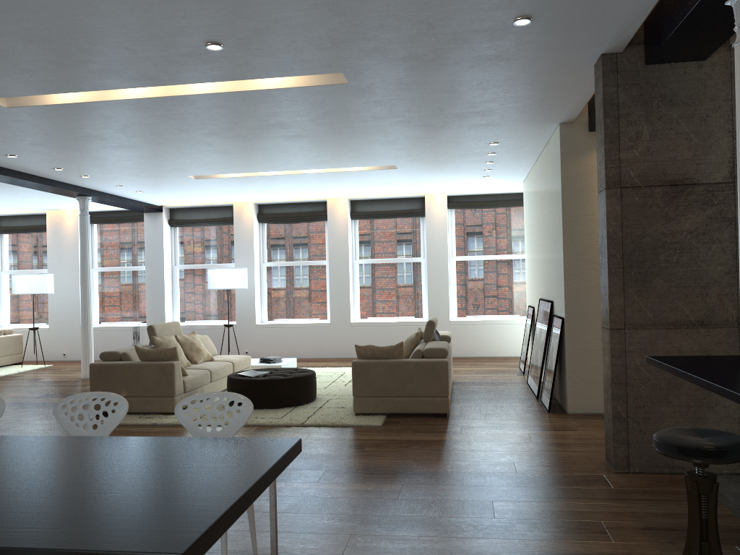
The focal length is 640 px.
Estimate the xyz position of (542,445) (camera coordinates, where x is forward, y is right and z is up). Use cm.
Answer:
(537, 144, -141)

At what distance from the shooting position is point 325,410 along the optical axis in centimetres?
699

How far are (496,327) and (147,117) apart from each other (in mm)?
7521

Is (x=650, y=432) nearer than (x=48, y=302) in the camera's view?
Yes

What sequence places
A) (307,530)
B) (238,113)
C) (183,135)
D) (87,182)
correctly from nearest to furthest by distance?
1. (307,530)
2. (238,113)
3. (183,135)
4. (87,182)

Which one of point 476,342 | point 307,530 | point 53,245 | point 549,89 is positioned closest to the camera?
point 307,530

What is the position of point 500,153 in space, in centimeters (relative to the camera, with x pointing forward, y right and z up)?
(812, 165, 157)

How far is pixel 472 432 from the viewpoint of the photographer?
5894 mm

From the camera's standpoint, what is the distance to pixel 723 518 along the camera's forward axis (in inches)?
144

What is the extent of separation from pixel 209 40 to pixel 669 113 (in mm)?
3194

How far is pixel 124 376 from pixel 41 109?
116 inches

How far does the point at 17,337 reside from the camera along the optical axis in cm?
1227

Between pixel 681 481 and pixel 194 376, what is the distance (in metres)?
5.22

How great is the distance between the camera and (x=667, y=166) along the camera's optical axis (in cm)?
452

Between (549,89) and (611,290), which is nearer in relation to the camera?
(611,290)

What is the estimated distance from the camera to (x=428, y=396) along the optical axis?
657 cm

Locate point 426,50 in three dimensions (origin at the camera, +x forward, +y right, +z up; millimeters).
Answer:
(4429, 387, 1571)

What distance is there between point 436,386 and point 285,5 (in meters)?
4.11

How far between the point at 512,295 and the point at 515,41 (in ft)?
26.3

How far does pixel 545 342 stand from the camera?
7425mm

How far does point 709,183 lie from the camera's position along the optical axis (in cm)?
448

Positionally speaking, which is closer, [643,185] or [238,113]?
[643,185]

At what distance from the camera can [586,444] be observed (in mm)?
5356
